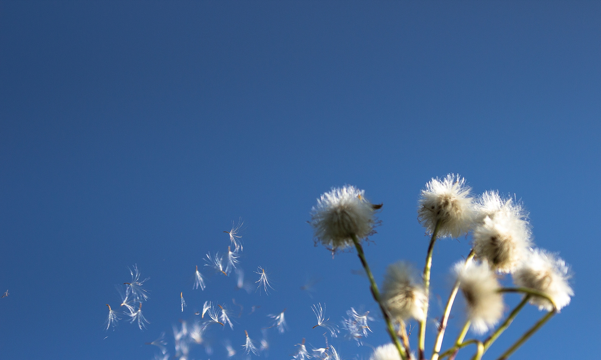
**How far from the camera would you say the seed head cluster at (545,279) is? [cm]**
15.3

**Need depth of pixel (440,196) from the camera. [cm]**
19.2

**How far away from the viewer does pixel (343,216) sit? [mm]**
172

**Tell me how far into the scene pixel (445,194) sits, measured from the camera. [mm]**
192

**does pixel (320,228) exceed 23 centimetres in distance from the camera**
No.

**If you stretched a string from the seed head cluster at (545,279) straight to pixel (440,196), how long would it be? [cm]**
5.1

